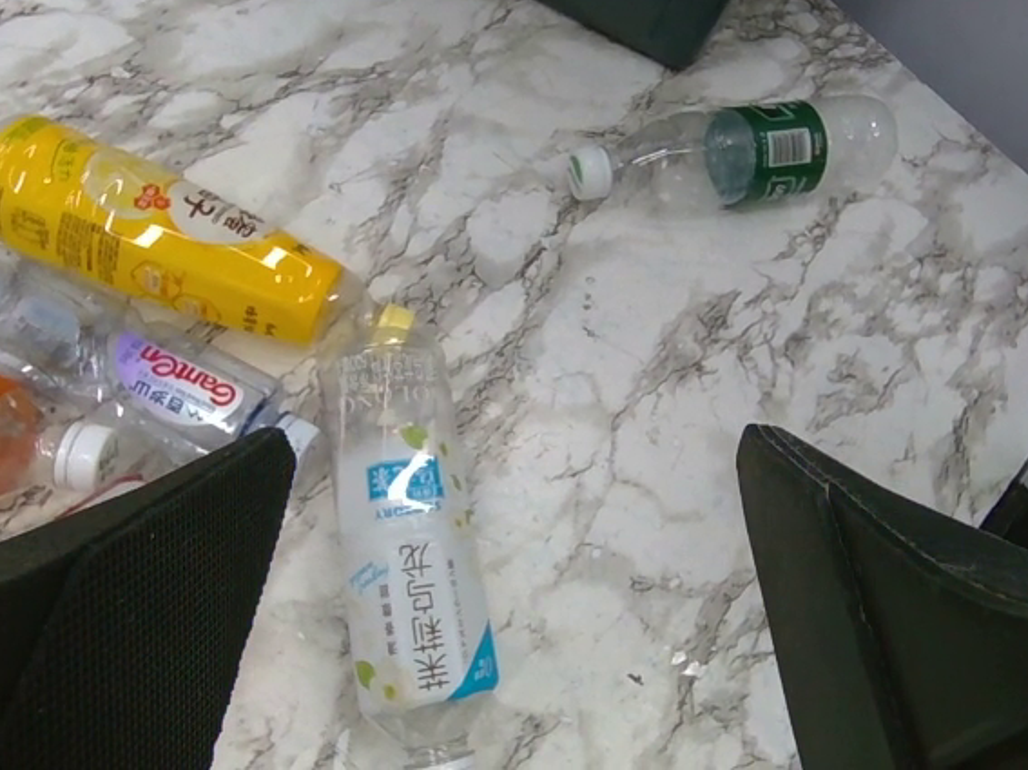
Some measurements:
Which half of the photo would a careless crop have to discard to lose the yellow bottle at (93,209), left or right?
left
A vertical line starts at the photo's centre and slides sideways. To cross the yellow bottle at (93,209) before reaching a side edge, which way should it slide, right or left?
left
